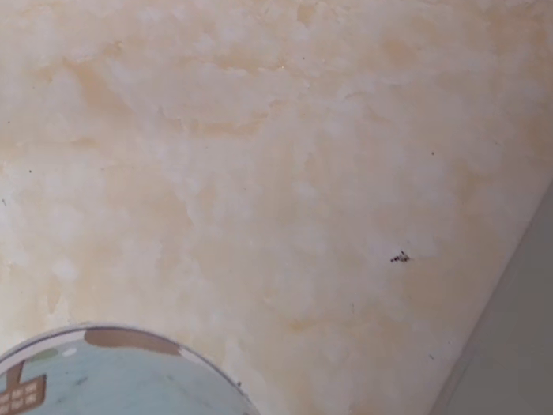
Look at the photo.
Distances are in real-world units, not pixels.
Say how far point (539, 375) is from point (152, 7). Approx. 31.7 cm
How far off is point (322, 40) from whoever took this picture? Approx. 43.2 cm
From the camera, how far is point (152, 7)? Approx. 39.4 cm
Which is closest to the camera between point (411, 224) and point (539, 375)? Point (539, 375)
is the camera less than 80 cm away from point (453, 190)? Yes
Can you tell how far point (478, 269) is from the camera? Approx. 42.1 cm
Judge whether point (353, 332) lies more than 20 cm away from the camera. Yes
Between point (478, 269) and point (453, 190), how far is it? Approx. 5.1 cm
